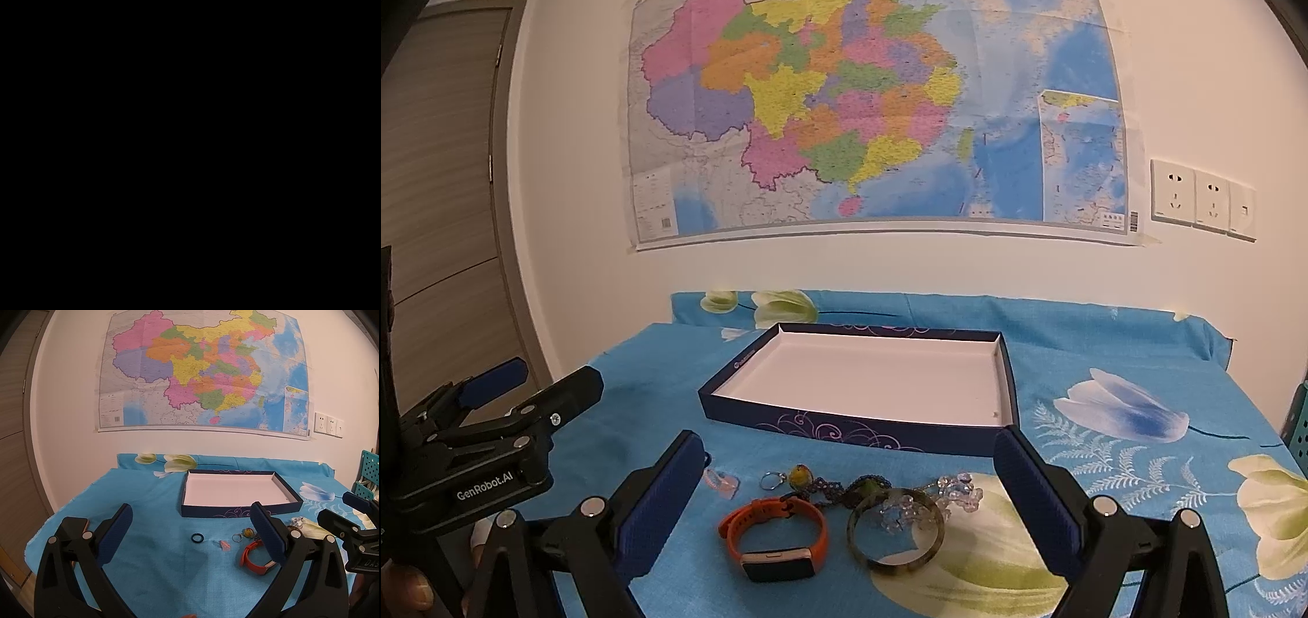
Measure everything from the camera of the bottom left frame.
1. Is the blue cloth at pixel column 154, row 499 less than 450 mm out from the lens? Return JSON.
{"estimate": true}
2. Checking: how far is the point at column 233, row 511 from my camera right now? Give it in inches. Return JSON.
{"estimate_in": 11.1}
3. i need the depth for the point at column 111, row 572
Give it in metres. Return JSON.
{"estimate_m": 0.148}
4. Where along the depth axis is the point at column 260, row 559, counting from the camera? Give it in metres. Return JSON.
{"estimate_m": 0.181}
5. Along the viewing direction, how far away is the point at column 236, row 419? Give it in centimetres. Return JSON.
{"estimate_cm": 49.0}
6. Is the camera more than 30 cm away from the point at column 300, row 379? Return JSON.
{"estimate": true}
